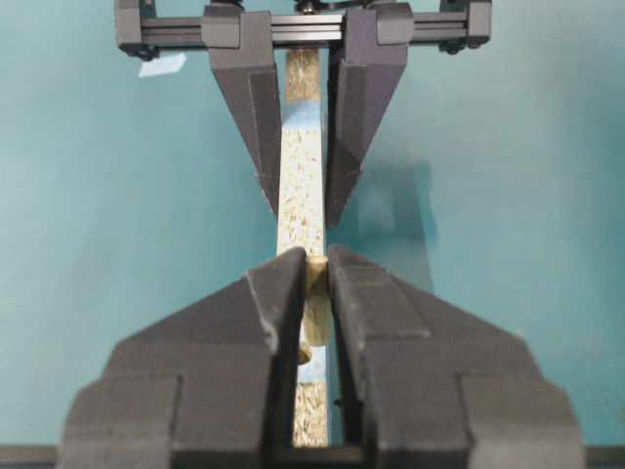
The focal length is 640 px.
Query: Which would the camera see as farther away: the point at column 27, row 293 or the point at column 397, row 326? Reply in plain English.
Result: I'd go with the point at column 27, row 293.
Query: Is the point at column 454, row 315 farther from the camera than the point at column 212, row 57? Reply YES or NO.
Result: NO
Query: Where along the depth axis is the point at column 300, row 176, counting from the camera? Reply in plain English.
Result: The depth is 227 mm.
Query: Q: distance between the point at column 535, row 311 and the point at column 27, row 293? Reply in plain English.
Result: Straight line: 214 mm.
